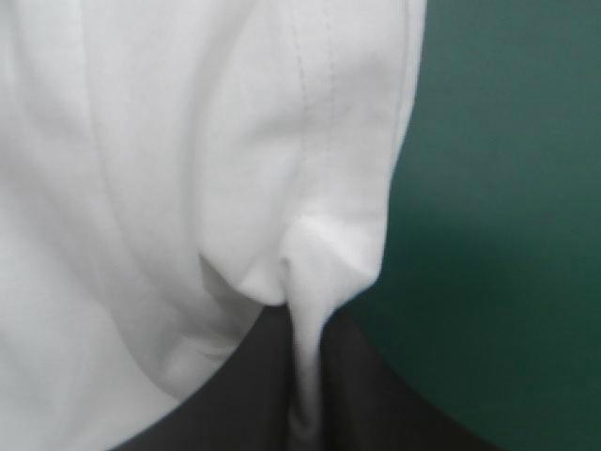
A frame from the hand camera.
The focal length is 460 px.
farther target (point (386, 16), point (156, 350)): point (156, 350)
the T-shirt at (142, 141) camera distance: 12 centimeters
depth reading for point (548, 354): 13 centimeters
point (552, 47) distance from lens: 11 centimeters
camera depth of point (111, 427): 15 centimeters
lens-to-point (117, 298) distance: 14 centimeters
